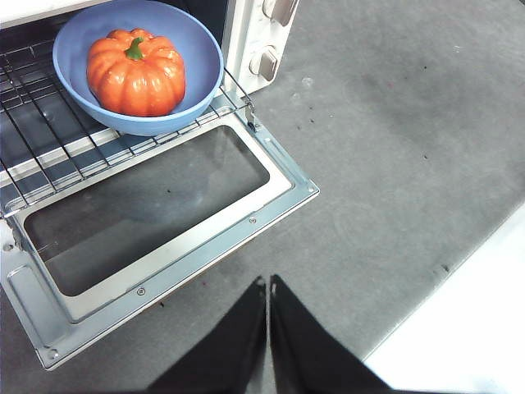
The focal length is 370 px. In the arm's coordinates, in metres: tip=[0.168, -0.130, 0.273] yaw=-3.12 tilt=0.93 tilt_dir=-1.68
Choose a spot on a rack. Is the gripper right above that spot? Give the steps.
Rack: pixel (50, 153)
Spot straight below the gripper: (221, 380)
Error right in the image: about -0.179 m
Error up in the image: about 0.186 m
Image right, in the arm's axes = (cos(yaw), sin(yaw)) = (cos(-3.12), sin(-3.12)) = (-1.000, -0.022)
Image up, in the arm's axes = (-sin(yaw), cos(yaw)) = (0.022, -1.000)
Move = error right * image right + error up * image up = -0.179 * (-1.000, -0.022) + 0.186 * (0.022, -1.000) = (0.183, -0.182) m
New position = tip + move = (0.168, -0.130) + (0.183, -0.182) = (0.351, -0.312) m
Length of the move = sqrt(0.183^2 + (-0.182)^2) = 0.258 m
Lined up (within 0.02 m)? 0.258 >= 0.02, so no
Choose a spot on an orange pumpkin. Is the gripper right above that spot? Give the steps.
Orange pumpkin: pixel (135, 67)
Spot straight below the gripper: (221, 380)
Error right in the image: about -0.093 m
Error up in the image: about 0.209 m
Image right, in the arm's axes = (cos(yaw), sin(yaw)) = (cos(-3.12), sin(-3.12)) = (-1.000, -0.022)
Image up, in the arm's axes = (-sin(yaw), cos(yaw)) = (0.022, -1.000)
Move = error right * image right + error up * image up = -0.093 * (-1.000, -0.022) + 0.209 * (0.022, -1.000) = (0.098, -0.207) m
New position = tip + move = (0.168, -0.130) + (0.098, -0.207) = (0.266, -0.337) m
Length of the move = sqrt(0.098^2 + (-0.207)^2) = 0.229 m
Lined up (within 0.02 m)? 0.229 >= 0.02, so no
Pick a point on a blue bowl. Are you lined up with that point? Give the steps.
Blue bowl: pixel (194, 41)
Spot straight below the gripper: (221, 380)
Error right in the image: about -0.054 m
Error up in the image: about 0.278 m
Image right, in the arm's axes = (cos(yaw), sin(yaw)) = (cos(-3.12), sin(-3.12)) = (-1.000, -0.022)
Image up, in the arm's axes = (-sin(yaw), cos(yaw)) = (0.022, -1.000)
Move = error right * image right + error up * image up = -0.054 * (-1.000, -0.022) + 0.278 * (0.022, -1.000) = (0.060, -0.277) m
New position = tip + move = (0.168, -0.130) + (0.060, -0.277) = (0.228, -0.407) m
Length of the move = sqrt(0.060^2 + (-0.277)^2) = 0.283 m
Lined up (within 0.02 m)? 0.283 >= 0.02, so no
